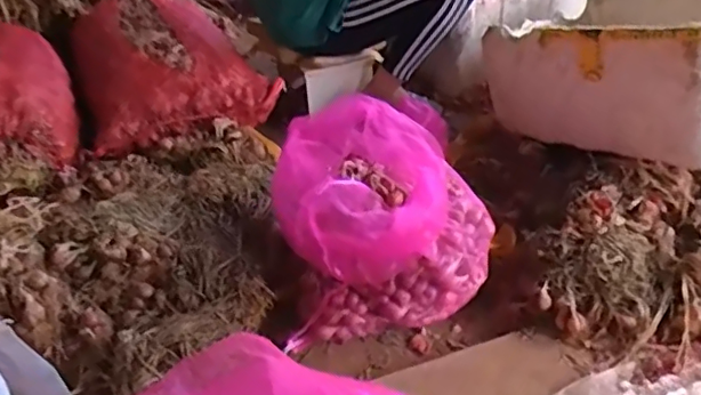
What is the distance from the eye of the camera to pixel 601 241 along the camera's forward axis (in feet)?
3.549

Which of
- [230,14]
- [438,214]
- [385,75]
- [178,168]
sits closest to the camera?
[438,214]

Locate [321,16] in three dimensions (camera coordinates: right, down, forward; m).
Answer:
(-0.069, -0.432, 1.531)

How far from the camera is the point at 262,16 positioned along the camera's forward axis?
5.306 ft

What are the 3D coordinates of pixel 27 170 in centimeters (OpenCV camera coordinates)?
(-62.5, -5.2, 124.4)

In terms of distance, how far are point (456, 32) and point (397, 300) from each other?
910mm

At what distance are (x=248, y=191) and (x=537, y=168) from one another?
63.5cm

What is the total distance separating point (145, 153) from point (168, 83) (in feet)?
0.521

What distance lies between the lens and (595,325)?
1068 millimetres

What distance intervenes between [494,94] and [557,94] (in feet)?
0.642

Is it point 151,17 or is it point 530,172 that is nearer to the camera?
point 530,172

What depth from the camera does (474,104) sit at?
5.629ft

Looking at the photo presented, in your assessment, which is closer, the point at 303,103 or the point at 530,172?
the point at 530,172

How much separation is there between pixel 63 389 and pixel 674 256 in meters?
1.023

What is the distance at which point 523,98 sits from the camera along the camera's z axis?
1529mm

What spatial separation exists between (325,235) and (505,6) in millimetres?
990

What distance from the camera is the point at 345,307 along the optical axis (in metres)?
1.085

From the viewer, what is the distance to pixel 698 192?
126.5 cm

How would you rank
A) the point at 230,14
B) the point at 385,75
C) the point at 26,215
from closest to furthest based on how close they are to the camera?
the point at 26,215 → the point at 385,75 → the point at 230,14

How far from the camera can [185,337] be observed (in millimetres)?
971

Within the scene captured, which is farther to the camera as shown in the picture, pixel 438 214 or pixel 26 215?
pixel 26 215

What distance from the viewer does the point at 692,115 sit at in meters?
1.175

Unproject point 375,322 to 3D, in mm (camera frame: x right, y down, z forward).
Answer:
(42, 215, 1106)
